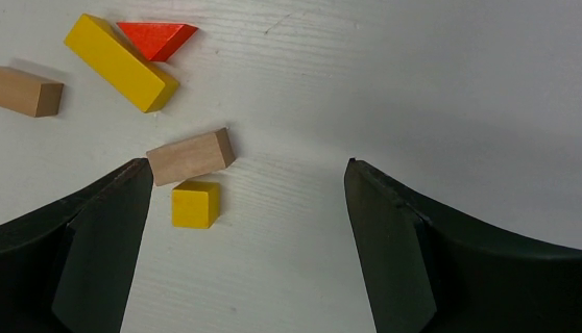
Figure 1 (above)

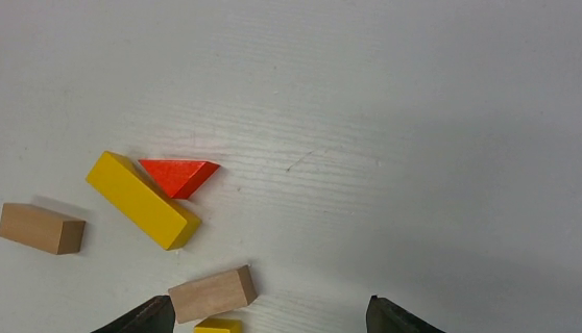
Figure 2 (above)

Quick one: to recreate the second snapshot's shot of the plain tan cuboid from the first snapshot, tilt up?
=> yes
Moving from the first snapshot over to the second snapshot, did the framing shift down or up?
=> up
